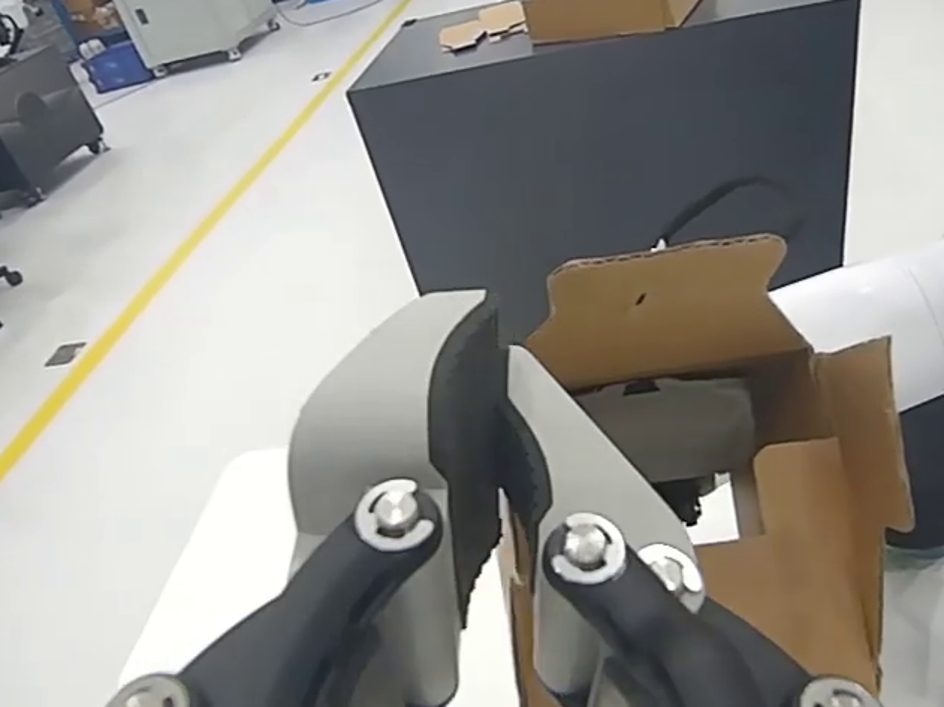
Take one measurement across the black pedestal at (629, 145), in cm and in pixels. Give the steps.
True size ≈ 70.7 cm
Edges: (384, 196), (853, 99)
Apparent size = √((853 - 384)² + (196 - 99)²) = 479 px
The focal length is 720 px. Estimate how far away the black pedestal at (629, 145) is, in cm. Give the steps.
Depth = focal length · true size / apparent size = 720 · 70.7 / 479 = 106.3 cm
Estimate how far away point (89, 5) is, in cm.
514.0
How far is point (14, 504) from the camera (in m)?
1.901
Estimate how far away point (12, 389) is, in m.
2.380
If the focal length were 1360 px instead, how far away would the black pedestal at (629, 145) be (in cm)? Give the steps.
Depth = focal length · true size / apparent size = 1360 · 70.7 / 479 = 200.7 cm
